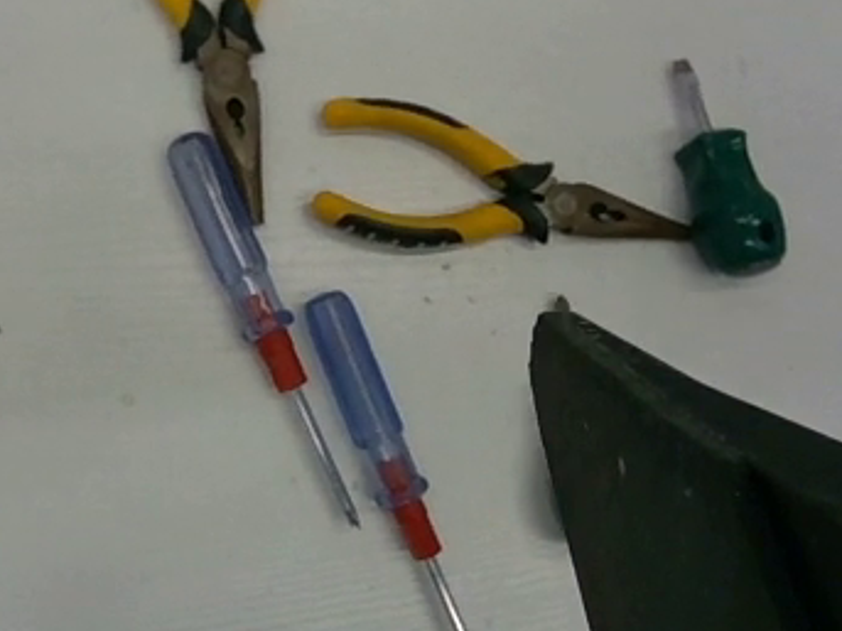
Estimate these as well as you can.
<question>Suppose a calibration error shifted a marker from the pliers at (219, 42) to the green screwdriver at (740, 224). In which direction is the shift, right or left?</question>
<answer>right</answer>
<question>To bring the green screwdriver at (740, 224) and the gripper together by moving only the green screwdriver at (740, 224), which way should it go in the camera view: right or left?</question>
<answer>left</answer>
